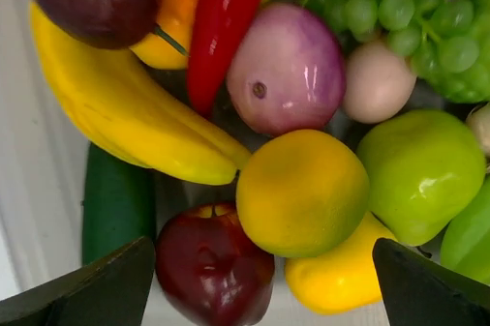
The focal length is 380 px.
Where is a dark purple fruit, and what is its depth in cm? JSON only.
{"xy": [106, 4], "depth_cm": 17.0}
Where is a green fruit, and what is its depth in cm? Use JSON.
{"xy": [421, 157], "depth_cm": 21.1}
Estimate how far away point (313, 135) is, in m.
0.201
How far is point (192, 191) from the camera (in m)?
0.287
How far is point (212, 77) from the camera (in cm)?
22.1
